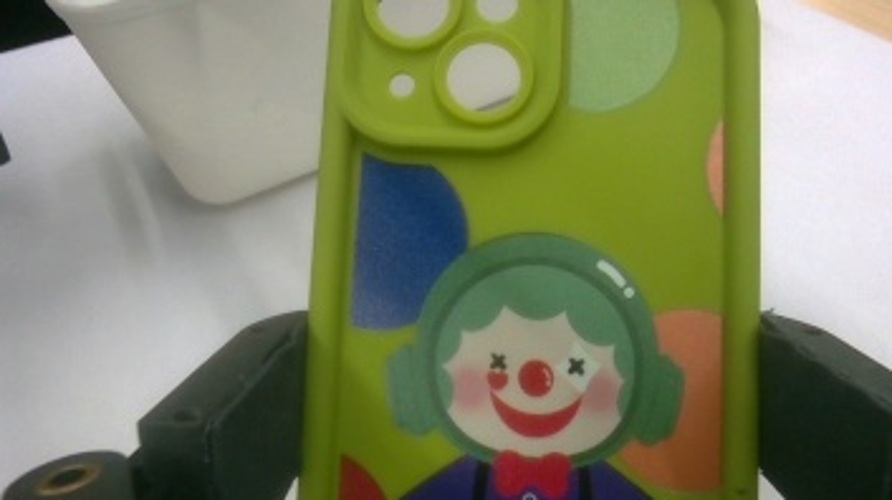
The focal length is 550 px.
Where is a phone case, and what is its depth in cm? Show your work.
Location: (531, 422)
Endpoints: (312, 303), (756, 303)
Size in pixels = 756 − 312 = 444 px
Physical size ≈ 6.6 cm
Depth = focal length × physical size ÷ size in pixels = 550 × 6.6 ÷ 444 = 8.2 cm
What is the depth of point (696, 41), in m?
0.084
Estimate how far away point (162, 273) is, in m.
0.232
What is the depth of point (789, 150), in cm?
26.1
